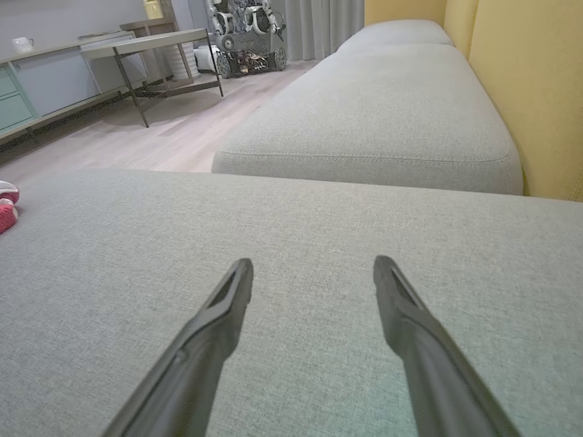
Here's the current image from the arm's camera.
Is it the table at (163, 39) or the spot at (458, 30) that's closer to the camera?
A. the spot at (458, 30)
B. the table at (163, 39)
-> A. the spot at (458, 30)
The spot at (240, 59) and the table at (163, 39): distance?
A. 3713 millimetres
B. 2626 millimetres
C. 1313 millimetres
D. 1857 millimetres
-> C. 1313 millimetres
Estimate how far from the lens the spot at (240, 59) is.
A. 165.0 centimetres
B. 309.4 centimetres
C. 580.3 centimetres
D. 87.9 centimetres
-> B. 309.4 centimetres
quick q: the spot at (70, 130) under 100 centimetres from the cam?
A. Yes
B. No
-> B. No
